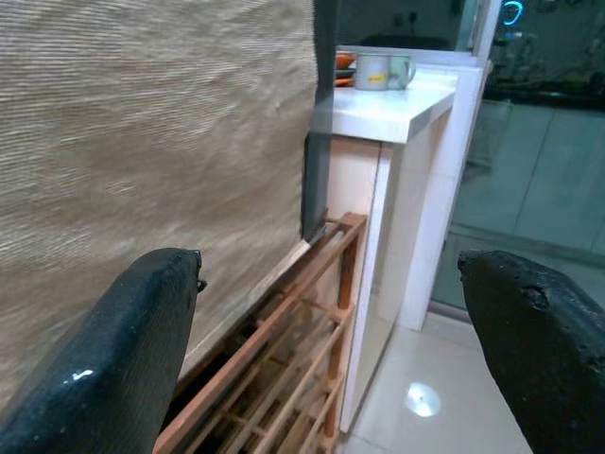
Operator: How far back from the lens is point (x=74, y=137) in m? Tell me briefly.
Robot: Somewhere near 0.167m.
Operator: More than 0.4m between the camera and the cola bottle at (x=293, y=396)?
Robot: The camera can't see the cola bottle from here.
